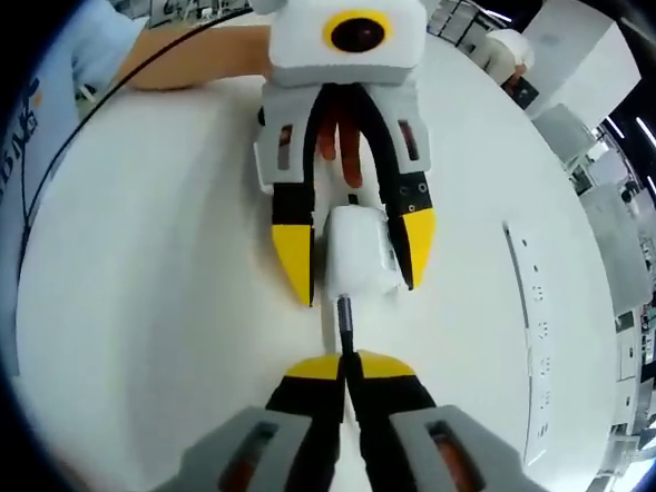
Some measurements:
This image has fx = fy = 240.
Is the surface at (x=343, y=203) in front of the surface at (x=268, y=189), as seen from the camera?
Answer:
No
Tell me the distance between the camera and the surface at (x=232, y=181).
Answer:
About 16.4 cm
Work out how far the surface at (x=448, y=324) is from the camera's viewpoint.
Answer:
About 15.1 cm
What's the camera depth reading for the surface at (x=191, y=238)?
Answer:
About 13.9 cm
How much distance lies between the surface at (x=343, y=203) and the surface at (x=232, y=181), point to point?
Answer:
About 8.7 cm
